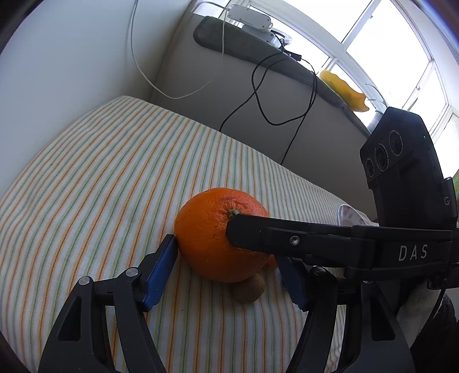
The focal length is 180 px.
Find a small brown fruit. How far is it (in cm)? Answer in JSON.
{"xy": [248, 290], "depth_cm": 11.7}
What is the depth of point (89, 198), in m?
0.114
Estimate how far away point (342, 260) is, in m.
0.053
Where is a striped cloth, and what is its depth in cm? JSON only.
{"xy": [100, 172], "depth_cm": 13.3}
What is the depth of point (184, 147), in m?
0.211
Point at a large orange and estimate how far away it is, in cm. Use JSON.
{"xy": [206, 229], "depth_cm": 10.2}
